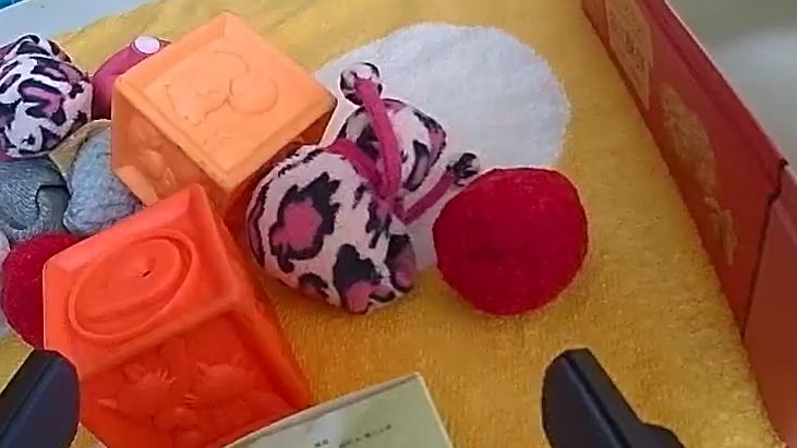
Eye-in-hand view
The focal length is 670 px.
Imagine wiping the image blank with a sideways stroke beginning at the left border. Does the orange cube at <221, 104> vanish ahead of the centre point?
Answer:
Yes
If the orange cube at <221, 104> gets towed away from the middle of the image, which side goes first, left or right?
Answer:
Left
